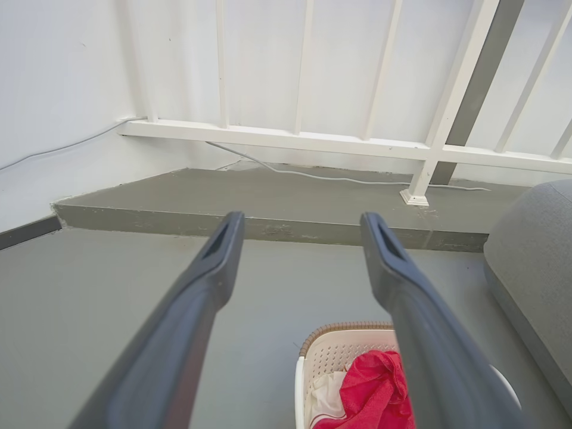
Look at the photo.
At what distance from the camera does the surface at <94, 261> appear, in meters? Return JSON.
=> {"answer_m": 0.699}
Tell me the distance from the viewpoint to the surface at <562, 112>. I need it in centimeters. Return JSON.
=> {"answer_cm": 94.6}
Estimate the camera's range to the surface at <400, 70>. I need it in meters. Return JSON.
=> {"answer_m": 0.898}
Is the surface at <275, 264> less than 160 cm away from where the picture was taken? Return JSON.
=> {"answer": true}
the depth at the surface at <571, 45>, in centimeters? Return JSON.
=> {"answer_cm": 81.5}
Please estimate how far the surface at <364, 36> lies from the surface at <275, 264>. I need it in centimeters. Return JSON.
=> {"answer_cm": 72.1}
